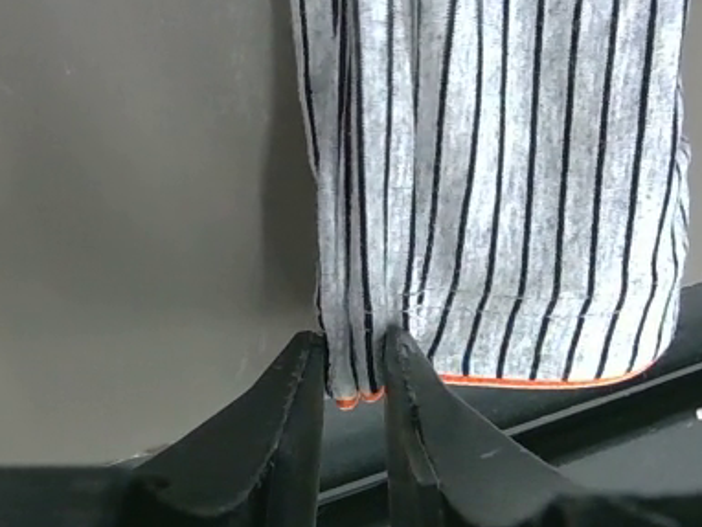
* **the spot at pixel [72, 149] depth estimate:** 132 millimeters.
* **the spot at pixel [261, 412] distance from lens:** 98 millimeters.
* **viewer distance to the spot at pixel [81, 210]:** 136 millimeters.
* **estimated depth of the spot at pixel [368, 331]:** 137 millimeters.
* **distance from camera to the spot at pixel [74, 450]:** 151 millimeters.
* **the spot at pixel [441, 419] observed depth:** 95 millimeters.
